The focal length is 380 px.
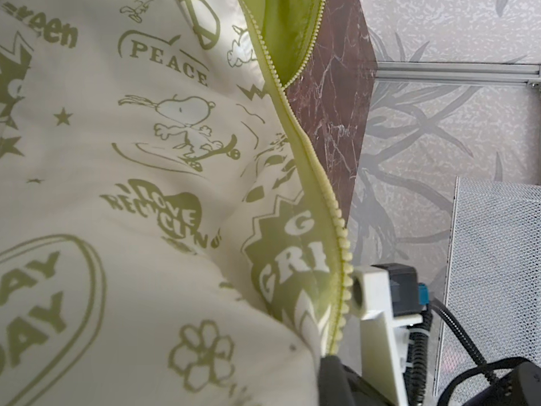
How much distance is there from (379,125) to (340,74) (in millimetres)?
291

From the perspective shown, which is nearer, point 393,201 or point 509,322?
point 509,322

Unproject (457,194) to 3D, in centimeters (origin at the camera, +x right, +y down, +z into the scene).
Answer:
(33.6, -1.4, 65.5)

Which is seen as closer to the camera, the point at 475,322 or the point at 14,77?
the point at 14,77

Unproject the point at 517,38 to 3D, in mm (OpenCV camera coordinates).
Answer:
(485, -301, 674)

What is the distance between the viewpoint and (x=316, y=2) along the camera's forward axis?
0.358 m

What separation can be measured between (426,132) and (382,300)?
2.181 feet

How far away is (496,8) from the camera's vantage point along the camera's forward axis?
2.051ft

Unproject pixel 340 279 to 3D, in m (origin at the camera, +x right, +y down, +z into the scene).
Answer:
(0.021, 0.020, 0.112)

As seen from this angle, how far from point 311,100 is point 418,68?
1.470ft

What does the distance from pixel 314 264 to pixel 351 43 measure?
0.617 metres

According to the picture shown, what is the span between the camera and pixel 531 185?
2.319 feet

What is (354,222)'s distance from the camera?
0.842 m

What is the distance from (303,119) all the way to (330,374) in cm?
44.4

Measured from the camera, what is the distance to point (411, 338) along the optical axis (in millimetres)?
271

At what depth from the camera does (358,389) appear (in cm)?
24.8

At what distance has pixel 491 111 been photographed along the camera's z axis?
769 mm

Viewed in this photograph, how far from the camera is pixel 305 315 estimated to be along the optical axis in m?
0.104

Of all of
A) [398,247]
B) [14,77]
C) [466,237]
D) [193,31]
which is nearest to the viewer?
[14,77]

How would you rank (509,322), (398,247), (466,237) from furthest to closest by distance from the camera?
(398,247) → (466,237) → (509,322)

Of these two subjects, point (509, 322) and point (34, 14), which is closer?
point (34, 14)

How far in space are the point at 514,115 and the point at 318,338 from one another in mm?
848

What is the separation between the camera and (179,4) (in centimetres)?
18.4
